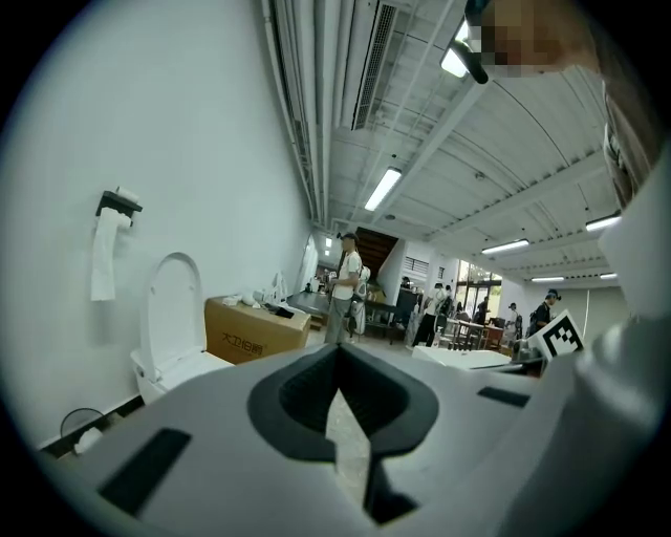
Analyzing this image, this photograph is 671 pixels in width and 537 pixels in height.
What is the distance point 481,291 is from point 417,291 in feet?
7.376

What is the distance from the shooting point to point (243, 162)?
3.392 feet

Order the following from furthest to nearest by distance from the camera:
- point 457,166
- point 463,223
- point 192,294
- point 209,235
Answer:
point 463,223 > point 457,166 > point 209,235 > point 192,294

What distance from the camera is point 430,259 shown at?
3.924m

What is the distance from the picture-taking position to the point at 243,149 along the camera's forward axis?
97.0 cm

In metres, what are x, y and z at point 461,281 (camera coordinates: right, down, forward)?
(3.879, 0.417, 4.107)

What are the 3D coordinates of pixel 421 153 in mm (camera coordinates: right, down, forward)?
(1030, -1362, 1506)

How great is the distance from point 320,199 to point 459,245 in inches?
151.13

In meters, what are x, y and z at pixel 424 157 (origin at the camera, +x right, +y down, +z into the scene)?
(1.068, -1.329, 1.536)

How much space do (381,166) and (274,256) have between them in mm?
2115

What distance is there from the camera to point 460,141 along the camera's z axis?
124.3cm

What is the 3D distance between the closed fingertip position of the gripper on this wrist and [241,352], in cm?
127.6

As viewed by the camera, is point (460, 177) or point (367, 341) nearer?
point (460, 177)

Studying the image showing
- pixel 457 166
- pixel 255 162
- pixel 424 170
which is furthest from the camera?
pixel 424 170

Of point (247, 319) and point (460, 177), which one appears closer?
point (247, 319)

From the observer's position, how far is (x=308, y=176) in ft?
7.774

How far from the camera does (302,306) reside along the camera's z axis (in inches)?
142.76

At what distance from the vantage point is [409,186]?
2324 mm

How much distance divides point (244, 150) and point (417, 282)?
4407 mm

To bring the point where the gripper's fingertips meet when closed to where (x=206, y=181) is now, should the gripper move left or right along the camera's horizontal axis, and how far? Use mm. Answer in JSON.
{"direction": "left", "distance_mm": 817}

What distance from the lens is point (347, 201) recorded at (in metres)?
3.349

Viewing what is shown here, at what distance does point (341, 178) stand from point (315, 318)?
9.676ft

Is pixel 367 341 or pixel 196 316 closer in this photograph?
pixel 196 316

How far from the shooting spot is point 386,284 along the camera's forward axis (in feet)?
13.617

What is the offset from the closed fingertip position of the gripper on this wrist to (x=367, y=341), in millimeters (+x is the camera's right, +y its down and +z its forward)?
(670, 1495, 3023)

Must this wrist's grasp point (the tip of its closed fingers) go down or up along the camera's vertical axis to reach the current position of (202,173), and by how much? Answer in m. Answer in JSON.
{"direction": "up", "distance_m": 0.625}

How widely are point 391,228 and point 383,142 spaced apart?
100.79 inches
